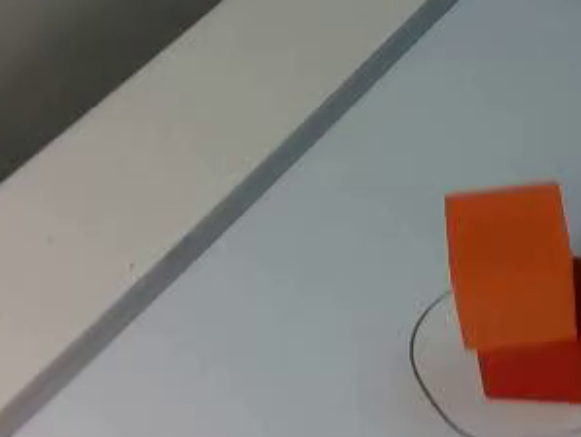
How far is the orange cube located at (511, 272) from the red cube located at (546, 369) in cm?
7.0cm.

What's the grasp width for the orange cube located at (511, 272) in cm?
4.9cm.

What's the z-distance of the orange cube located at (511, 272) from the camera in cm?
47.9cm.

